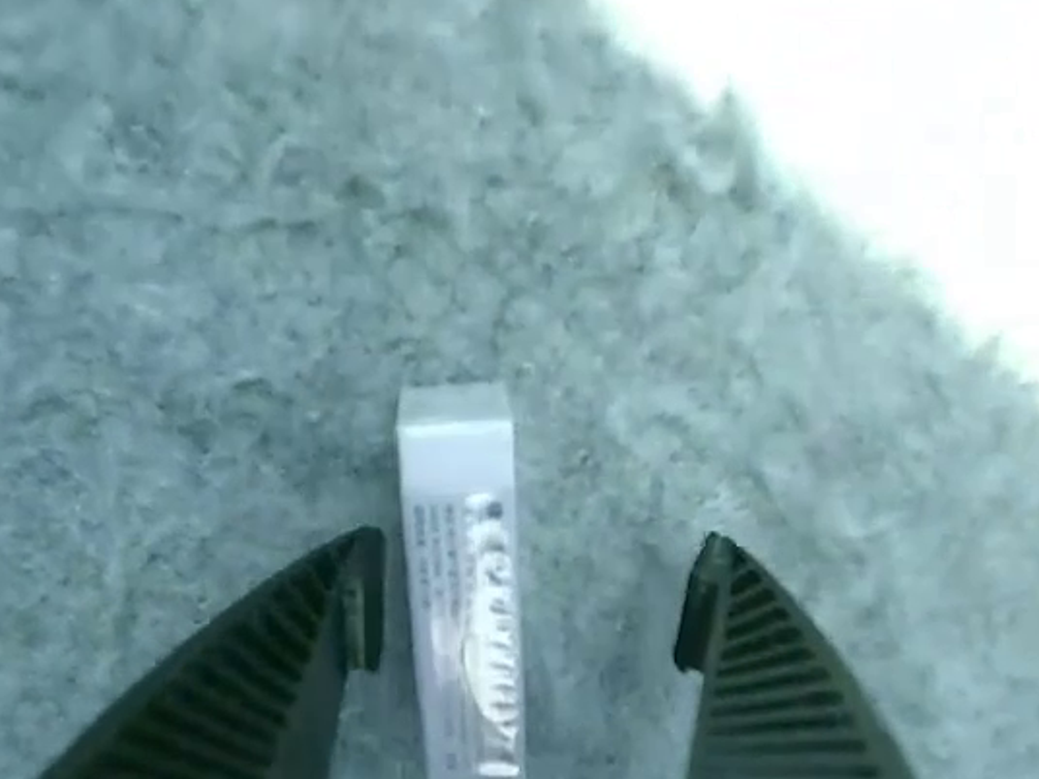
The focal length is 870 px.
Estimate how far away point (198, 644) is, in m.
0.099
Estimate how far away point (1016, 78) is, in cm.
11.1
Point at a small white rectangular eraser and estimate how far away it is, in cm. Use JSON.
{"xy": [462, 584], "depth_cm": 12.1}
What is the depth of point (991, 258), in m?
0.119
